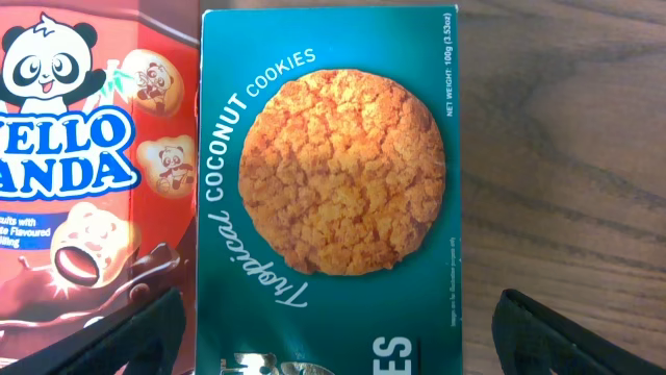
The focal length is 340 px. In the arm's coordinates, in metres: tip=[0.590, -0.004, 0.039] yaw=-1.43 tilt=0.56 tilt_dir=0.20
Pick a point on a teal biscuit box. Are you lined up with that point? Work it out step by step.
Teal biscuit box: at (329, 269)
Spot straight below the gripper: (332, 307)
Error right in the picture ≈ -0.001 m
Error up in the picture ≈ 0.010 m
Picture right, in the arm's axes = (cos(yaw), sin(yaw)) = (cos(-1.43), sin(-1.43)) = (0.140, -0.990)
Picture up, in the arm's axes = (-sin(yaw), cos(yaw)) = (0.990, 0.140)
Move = error right × picture right + error up × picture up = -0.001 × (0.140, -0.990) + 0.010 × (0.990, 0.140) = (0.010, 0.002) m
New position = tip + move = (0.590, -0.004) + (0.010, 0.002) = (0.600, -0.002) m
Length of the move = √(0.010² + 0.002²) = 0.010 m
Lined up (within 0.02 m)? 0.010 < 0.02, so yes
